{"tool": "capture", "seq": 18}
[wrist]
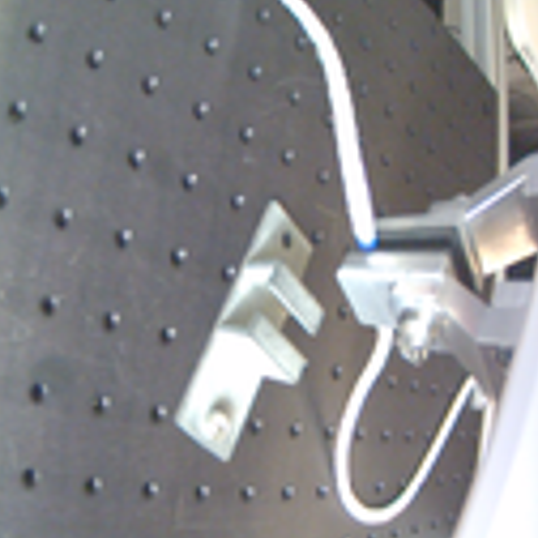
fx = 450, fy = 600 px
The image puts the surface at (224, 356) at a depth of 20 centimeters.
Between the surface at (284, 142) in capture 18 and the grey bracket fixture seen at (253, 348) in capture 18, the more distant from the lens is the surface at (284, 142) in capture 18.
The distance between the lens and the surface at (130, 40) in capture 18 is 18 centimeters.
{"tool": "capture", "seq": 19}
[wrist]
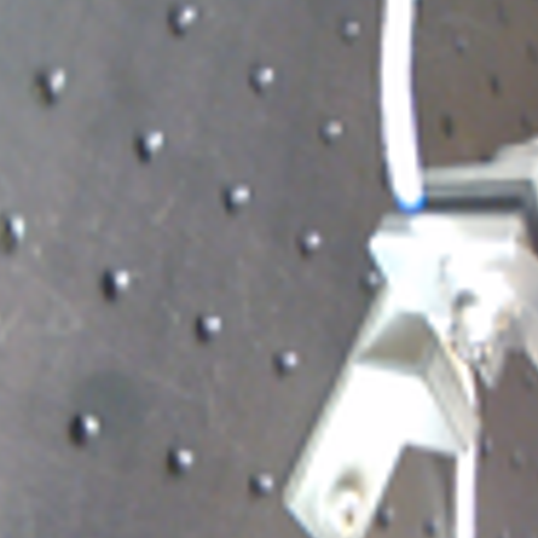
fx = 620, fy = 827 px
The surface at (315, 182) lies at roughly 17 centimeters from the camera.
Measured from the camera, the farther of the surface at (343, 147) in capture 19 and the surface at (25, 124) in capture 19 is the surface at (343, 147) in capture 19.
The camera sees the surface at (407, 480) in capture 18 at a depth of 29 centimeters.
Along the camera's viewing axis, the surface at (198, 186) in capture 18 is 19 centimeters out.
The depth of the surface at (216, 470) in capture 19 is 15 centimeters.
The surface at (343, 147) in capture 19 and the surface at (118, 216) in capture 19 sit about 7 centimeters from each other.
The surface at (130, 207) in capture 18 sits 17 centimeters from the camera.
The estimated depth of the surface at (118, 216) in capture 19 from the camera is 13 centimeters.
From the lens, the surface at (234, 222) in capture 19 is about 15 centimeters away.
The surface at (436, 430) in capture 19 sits 16 centimeters from the camera.
